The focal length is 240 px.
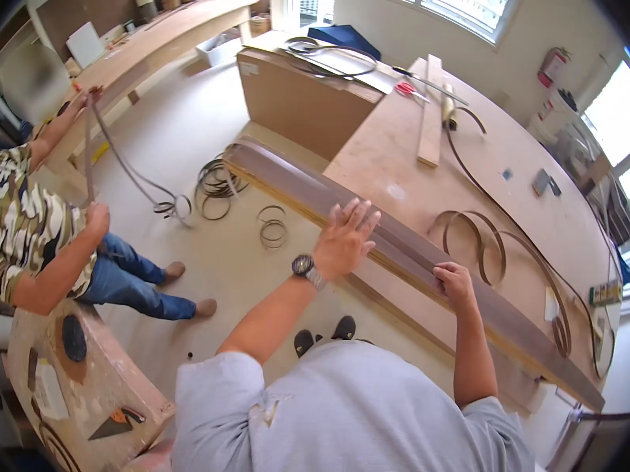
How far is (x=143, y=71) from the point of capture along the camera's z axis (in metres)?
1.16

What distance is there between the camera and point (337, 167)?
70.2 centimetres

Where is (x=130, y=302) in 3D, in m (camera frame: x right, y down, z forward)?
(-0.776, 0.278, 0.775)

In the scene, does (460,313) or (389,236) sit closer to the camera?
(460,313)

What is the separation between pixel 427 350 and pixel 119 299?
4.776ft

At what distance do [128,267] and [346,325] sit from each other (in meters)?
1.23

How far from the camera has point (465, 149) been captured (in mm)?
768

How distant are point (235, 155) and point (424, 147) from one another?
0.62 metres

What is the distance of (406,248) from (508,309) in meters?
0.40

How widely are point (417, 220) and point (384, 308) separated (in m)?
0.76

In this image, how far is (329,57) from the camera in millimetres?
1104

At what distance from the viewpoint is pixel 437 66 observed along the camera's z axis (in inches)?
37.71

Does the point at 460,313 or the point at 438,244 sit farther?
the point at 438,244

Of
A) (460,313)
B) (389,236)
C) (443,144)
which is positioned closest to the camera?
(460,313)

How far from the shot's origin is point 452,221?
64.3 centimetres

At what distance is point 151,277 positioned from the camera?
1213 mm

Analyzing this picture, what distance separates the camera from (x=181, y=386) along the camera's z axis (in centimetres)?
26.6

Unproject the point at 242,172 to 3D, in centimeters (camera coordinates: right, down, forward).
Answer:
(-19.1, -17.0, 61.0)

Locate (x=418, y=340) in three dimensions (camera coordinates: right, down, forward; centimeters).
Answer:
(56.4, 56.2, 114.5)

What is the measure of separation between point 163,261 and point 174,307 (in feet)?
1.83

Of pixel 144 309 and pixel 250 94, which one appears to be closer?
pixel 144 309

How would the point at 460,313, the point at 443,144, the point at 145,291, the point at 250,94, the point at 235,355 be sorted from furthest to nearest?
the point at 250,94, the point at 145,291, the point at 443,144, the point at 460,313, the point at 235,355

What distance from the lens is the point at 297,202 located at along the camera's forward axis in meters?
0.60
